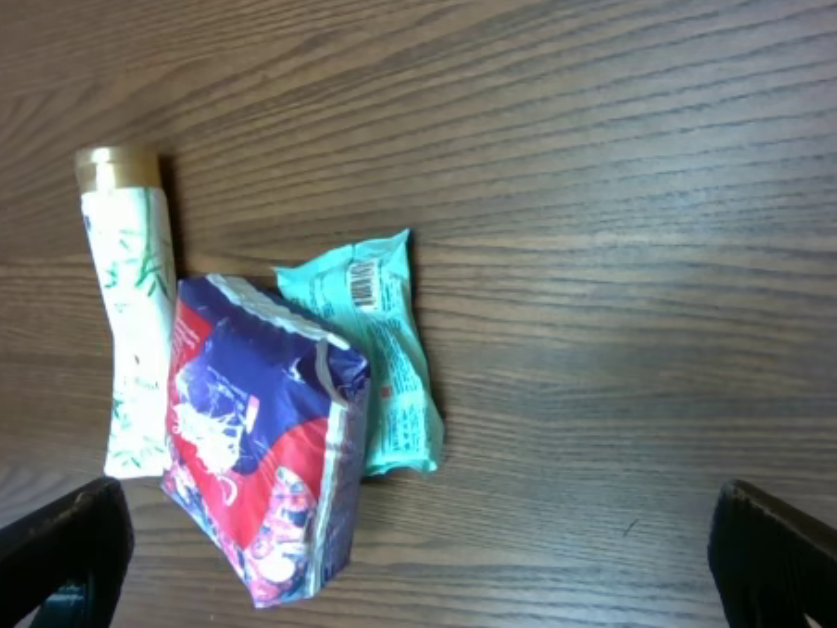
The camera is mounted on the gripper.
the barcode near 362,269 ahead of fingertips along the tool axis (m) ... 0.216
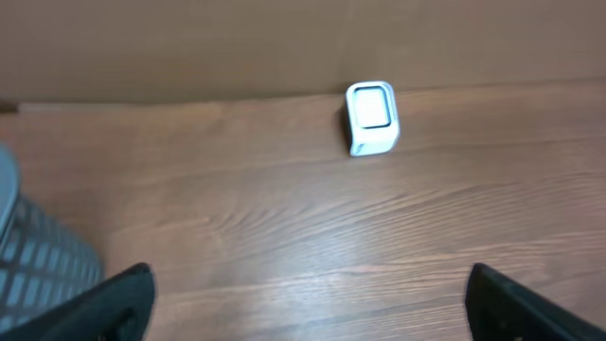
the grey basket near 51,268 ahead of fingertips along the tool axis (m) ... 0.176
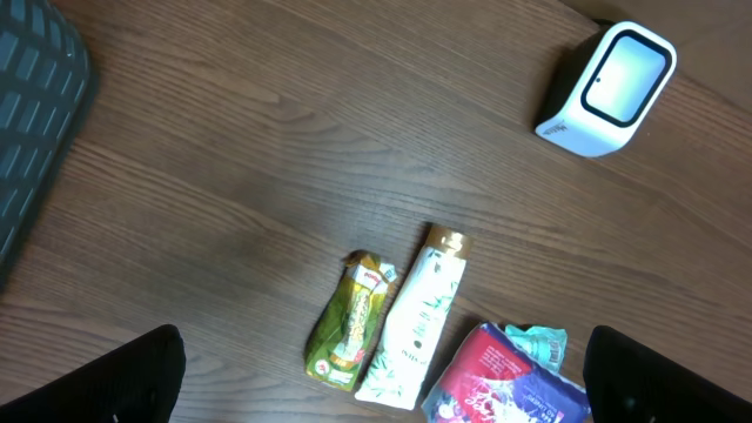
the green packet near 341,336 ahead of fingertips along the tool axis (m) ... 0.219
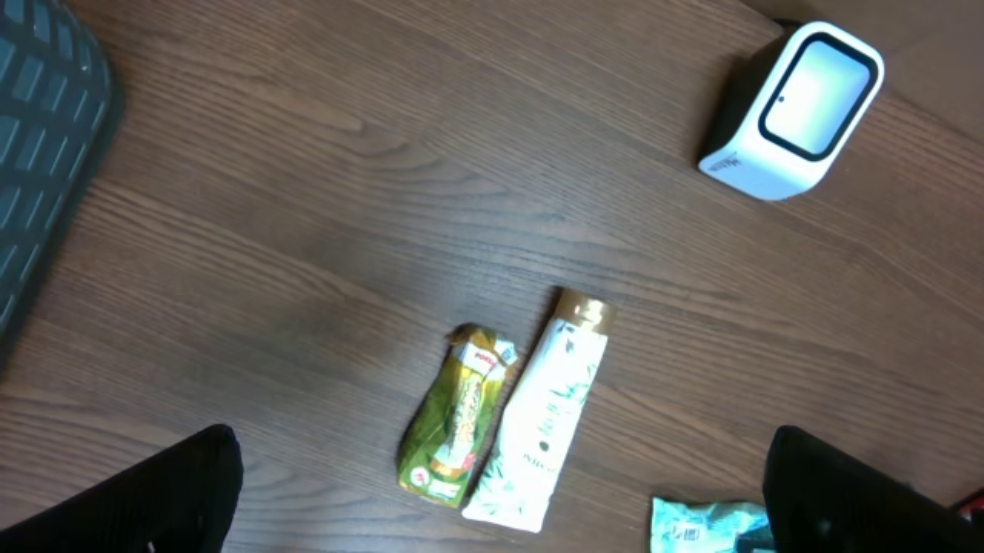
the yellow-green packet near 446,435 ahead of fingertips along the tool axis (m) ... 0.217
